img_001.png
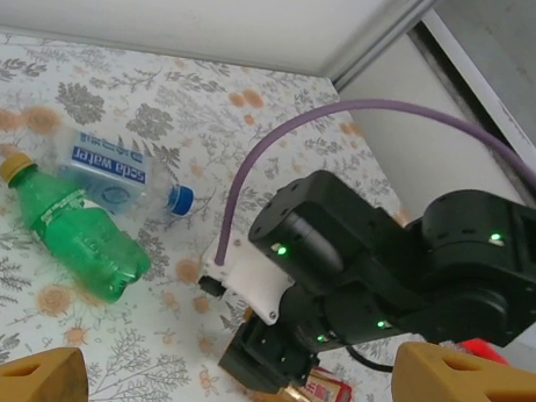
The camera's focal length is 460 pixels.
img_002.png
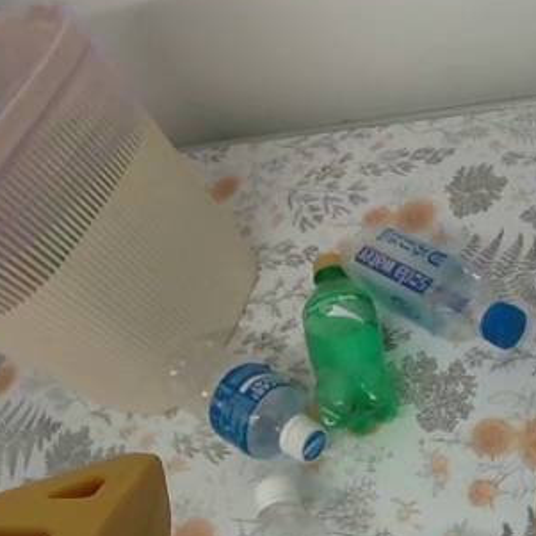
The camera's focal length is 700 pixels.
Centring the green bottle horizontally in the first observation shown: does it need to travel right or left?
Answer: right
